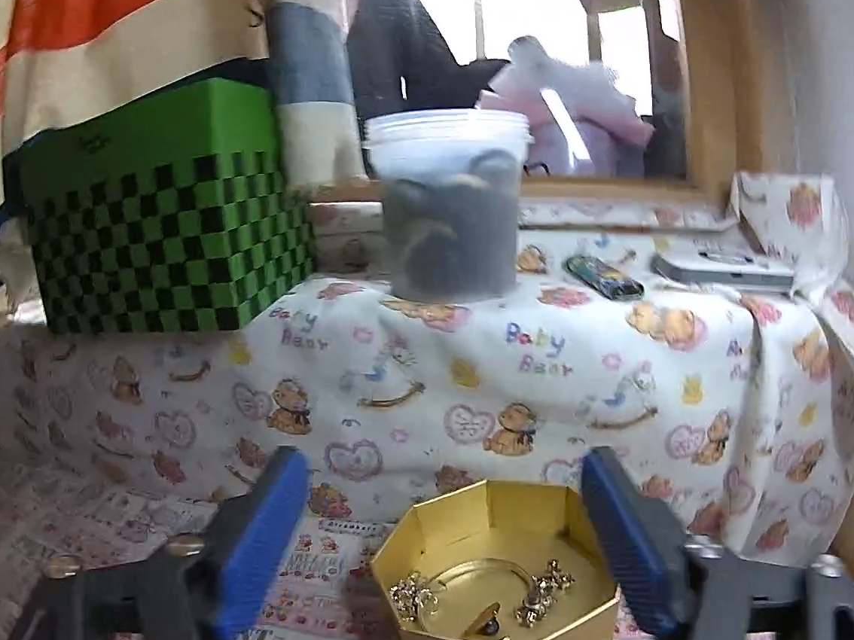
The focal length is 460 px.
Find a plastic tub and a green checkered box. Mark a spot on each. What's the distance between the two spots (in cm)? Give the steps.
Plastic tub: pixel (446, 168), depth ≈ 22.7 cm
Green checkered box: pixel (163, 222), depth ≈ 20.6 cm
Gap across the image ≈ 15.2 cm
Depth gap = 22.7 - 20.6 = 2.1 cm
Total distance = √(gap across the image² + depth gap²) = √(15.2² + 2.1²) = 15.3 cm
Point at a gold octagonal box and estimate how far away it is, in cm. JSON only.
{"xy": [476, 545], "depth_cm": 26.0}
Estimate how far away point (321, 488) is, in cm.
28.1
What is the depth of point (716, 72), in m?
0.317
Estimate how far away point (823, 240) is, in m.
0.234
